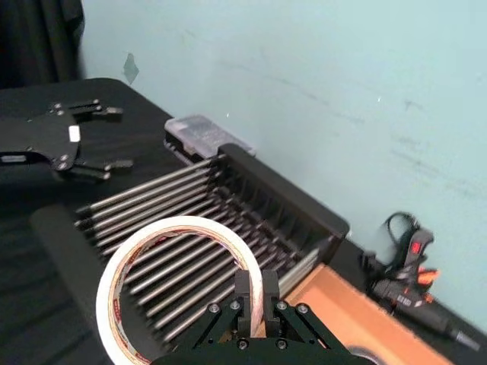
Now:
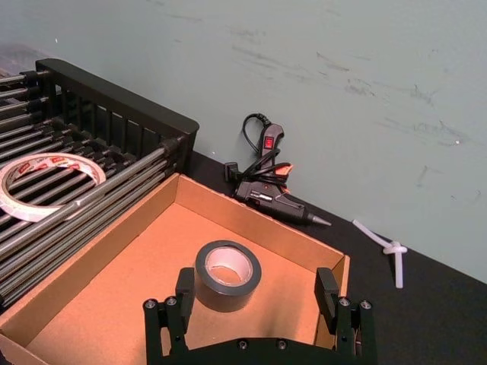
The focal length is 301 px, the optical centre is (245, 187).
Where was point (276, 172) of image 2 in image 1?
[419, 279]
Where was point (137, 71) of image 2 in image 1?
[291, 151]
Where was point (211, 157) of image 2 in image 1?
[349, 238]
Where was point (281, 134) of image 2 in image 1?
[431, 240]
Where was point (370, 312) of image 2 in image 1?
out of view
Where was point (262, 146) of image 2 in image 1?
[406, 247]
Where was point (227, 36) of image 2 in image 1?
[387, 140]
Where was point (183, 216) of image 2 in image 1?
[320, 303]
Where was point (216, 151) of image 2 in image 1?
[353, 231]
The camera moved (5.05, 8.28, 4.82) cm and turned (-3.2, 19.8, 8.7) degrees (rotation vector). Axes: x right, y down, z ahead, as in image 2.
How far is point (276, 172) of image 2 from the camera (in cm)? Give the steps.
In image 1: (419, 279)
Lens distortion: small
Without the rotation = (419, 279) rotated by (3.2, -19.8, -8.7) degrees = (307, 234)
Parallax in y = 234 − 172 = 62 px
Pixels from centre = 234 − 187 = 47 px
Depth = (focal length × move down − pixels from centre × move ahead) ÷ parallax = (301 × 8.28 − 47 × 4.82) ÷ 62 = (2492.28 − 226.54) ÷ 62 = 2265.74 ÷ 62 = 36.5 cm
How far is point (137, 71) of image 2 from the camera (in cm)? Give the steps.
In image 1: (291, 151)
Lens distortion: small
Without the rotation = (291, 151) rotated by (3.2, -19.8, -8.7) degrees = (179, 135)
Parallax in y = 135 − 71 = 64 px
Pixels from centre = 135 − 187 = -52 px
Depth = (focal length × move down − pixels from centre × move ahead) ÷ parallax = (301 × 8.28 − (-52) × 4.82) ÷ 64 = (2492.28 − (-250.64)) ÷ 64 = 2742.92 ÷ 64 = 42.9 cm
